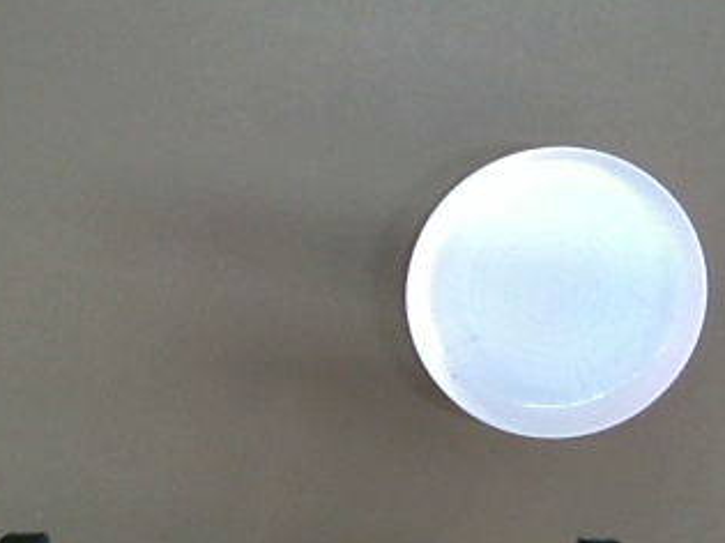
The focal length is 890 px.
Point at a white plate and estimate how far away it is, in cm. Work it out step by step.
Pixel: (555, 279)
Endpoints: (451, 398), (662, 186)
Size in the image = √((662 − 451)² + (398 − 186)²) = 299 px
Physical size ≈ 18.6 cm
Distance = focal length × physical size / size in the image = 890 × 18.6 / 299 = 55.4 cm
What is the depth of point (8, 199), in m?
0.570
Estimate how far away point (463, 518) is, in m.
0.598
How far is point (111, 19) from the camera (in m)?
0.548
